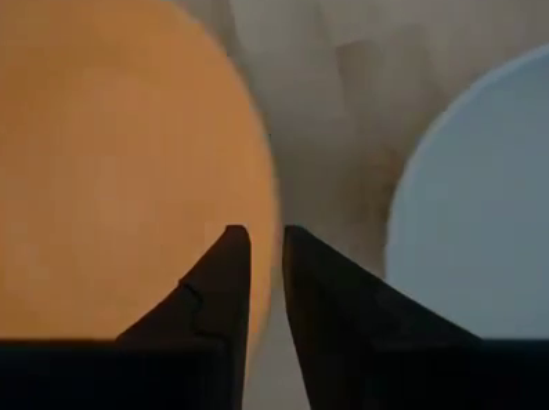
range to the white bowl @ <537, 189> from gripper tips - 14.5 cm
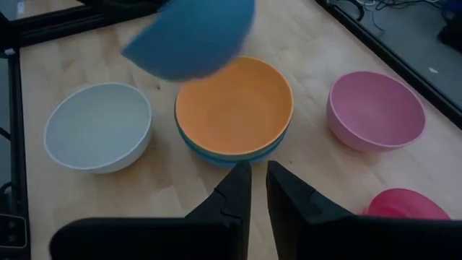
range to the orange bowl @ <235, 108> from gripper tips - 27.6 cm
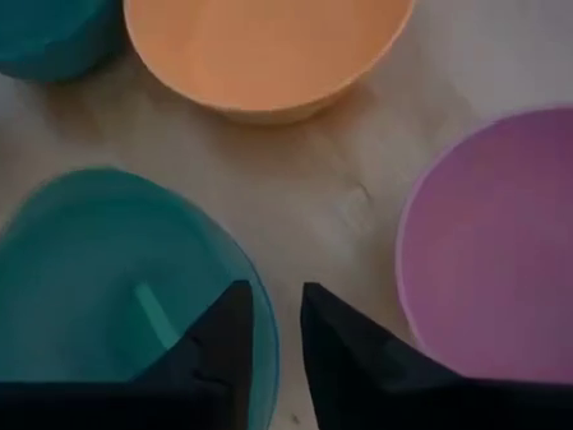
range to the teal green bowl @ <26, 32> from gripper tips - 31.9 cm
